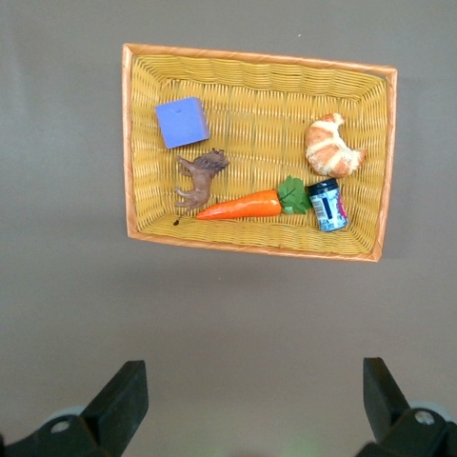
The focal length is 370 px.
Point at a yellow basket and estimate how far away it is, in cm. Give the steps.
Location: (383, 151)
Edge pixels: (124, 142), (392, 165)
Size in pixels = √((392 − 124)² + (165 − 142)²) = 269 px
Actual size ≈ 39.8 cm
Distance = focal length × actual size / size in pixels = 370 × 39.8 / 269 = 54.7 cm
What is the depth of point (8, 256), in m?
0.64
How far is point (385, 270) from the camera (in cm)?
63.4
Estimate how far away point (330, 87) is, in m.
0.56
